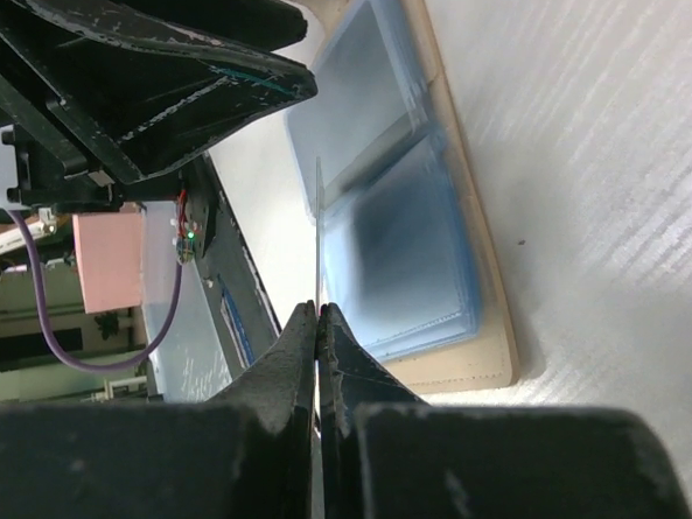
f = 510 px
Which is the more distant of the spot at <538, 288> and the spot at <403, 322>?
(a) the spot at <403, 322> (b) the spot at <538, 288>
a
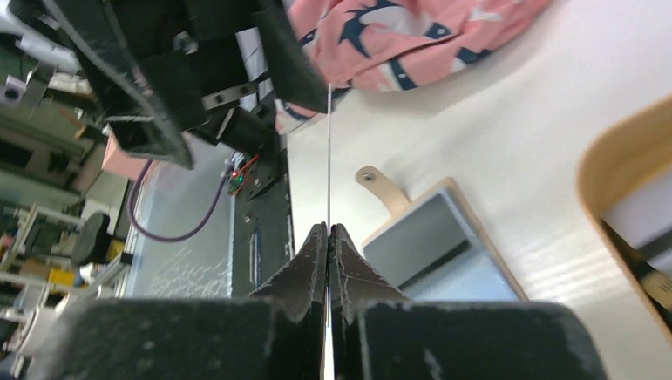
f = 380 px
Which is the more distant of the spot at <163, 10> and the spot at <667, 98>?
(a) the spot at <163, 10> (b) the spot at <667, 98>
a
